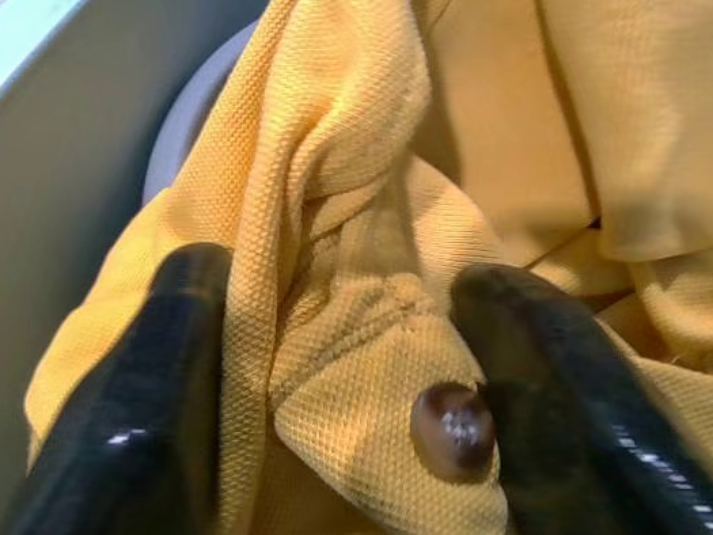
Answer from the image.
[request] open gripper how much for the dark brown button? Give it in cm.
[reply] 1.1 centimetres
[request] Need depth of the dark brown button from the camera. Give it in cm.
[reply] 6.8 centimetres
